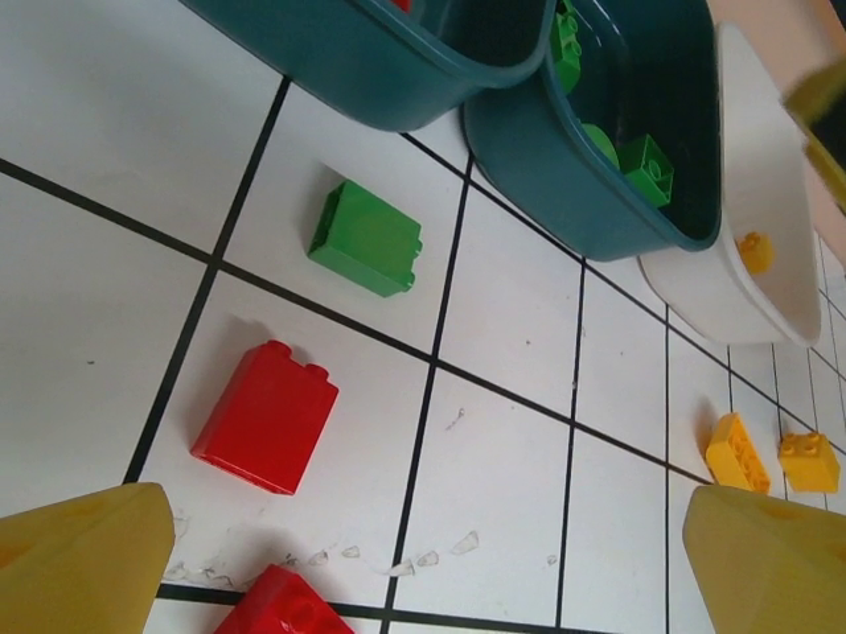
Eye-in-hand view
Coming at the loose red lego at pixel (265, 418) from the side opposite the gripper: is that from the right or left in the image? Answer: Left.
If you covered the half of the photo that does show the loose red lego at pixel (265, 418), which half would stay visible, left or right? Answer: Right.
